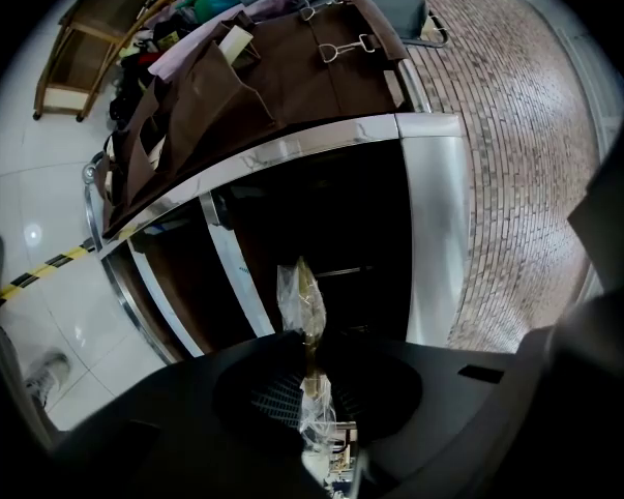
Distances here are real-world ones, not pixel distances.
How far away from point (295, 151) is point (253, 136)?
0.070m

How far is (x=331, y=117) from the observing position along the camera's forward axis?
136 mm

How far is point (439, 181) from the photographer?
0.404 feet

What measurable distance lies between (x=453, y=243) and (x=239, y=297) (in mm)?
294

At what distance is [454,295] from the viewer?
16.2cm

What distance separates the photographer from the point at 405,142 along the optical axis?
11.6cm

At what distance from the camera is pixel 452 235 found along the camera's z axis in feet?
0.455

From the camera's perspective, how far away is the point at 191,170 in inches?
6.87

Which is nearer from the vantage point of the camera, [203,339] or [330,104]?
[330,104]

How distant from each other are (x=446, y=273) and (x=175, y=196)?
35.5 centimetres

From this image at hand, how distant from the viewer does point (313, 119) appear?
0.455 feet

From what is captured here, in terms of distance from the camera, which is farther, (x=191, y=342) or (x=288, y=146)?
(x=191, y=342)

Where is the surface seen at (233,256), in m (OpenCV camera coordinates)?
(-0.109, 0.009, 0.204)

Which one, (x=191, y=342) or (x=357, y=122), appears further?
(x=191, y=342)

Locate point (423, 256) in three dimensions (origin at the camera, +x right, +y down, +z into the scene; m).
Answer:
(0.124, 0.008, 0.151)

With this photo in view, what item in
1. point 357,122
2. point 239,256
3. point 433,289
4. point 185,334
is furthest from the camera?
point 185,334

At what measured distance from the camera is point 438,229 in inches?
5.48

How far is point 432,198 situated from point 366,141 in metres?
0.086

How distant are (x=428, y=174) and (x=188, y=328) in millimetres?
574

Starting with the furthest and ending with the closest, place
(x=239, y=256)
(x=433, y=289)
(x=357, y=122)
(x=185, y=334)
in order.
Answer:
(x=185, y=334) → (x=239, y=256) → (x=433, y=289) → (x=357, y=122)

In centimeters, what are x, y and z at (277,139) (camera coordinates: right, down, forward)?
(-3.2, -10.3, 12.7)

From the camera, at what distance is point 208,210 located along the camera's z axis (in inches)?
6.98

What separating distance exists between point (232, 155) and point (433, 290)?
279mm
